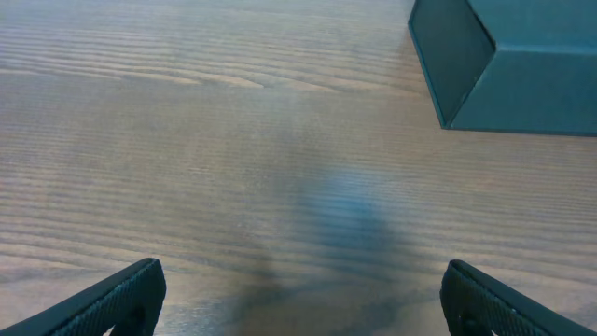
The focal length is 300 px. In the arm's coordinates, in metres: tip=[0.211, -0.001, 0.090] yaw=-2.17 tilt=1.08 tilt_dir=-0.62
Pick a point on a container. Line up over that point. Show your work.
Container: pixel (522, 64)
Where the gripper would land: (288, 327)
Offset right in the image ≈ 0.160 m
Offset up in the image ≈ 0.158 m
Image right, in the arm's axes = (cos(yaw), sin(yaw)) = (cos(-2.17), sin(-2.17)) = (-0.564, -0.826)
Image up, in the arm's axes = (-sin(yaw), cos(yaw)) = (0.826, -0.564)
Move = offset right × image right + offset up × image up = 0.160 × (-0.564, -0.826) + 0.158 × (0.826, -0.564) = (0.040, -0.221) m
Goal = tip + move = (0.211, -0.001) + (0.040, -0.221) = (0.251, -0.222) m
Length of the move = √(0.040² + (-0.221)²) = 0.225 m
Lined up before moving (within 0.02 m)? 0.225 ≥ 0.02, so no
